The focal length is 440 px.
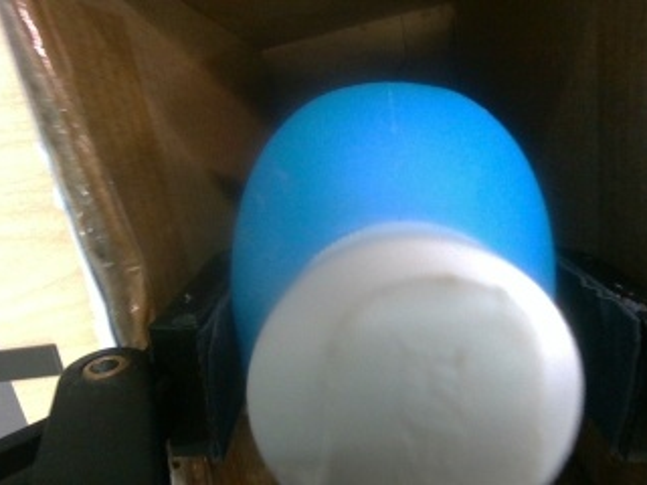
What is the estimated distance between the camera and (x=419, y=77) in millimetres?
209

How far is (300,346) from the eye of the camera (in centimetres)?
5.6

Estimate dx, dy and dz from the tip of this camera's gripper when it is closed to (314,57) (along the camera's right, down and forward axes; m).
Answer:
(-0.023, -0.097, 0.100)

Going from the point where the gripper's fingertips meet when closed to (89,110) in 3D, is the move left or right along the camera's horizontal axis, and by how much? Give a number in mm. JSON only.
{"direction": "left", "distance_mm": 55}

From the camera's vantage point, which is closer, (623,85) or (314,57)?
(623,85)

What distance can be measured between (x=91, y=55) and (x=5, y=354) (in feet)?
0.969

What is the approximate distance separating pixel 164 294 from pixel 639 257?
7.8cm

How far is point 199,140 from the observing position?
11.3 cm

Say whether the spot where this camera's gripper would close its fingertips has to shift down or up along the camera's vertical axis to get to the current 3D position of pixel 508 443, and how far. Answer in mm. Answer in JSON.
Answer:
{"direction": "down", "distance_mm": 18}

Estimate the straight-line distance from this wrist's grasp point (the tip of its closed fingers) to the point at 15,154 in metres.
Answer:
0.250

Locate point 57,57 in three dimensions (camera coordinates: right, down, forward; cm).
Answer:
(-3.8, -2.7, 6.7)

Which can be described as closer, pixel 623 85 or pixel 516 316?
pixel 516 316

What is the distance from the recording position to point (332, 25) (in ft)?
0.641

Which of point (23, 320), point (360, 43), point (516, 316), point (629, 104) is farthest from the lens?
point (23, 320)

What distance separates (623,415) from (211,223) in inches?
3.49

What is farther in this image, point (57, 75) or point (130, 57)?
point (130, 57)

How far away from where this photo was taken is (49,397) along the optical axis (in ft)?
0.988

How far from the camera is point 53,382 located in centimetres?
29.8

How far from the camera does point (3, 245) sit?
278 mm

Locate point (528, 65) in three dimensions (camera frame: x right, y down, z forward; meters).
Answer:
(0.058, -0.050, 0.120)

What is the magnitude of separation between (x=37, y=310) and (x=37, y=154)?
9.7 cm

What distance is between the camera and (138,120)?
0.086 meters

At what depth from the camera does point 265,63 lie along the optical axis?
0.208m

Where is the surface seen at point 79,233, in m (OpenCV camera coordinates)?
(-0.037, -0.001, 0.070)

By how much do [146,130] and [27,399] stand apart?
0.976ft

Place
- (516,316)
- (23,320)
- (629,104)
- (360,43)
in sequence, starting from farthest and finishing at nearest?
(23,320), (360,43), (629,104), (516,316)

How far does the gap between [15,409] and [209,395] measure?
1.098 feet
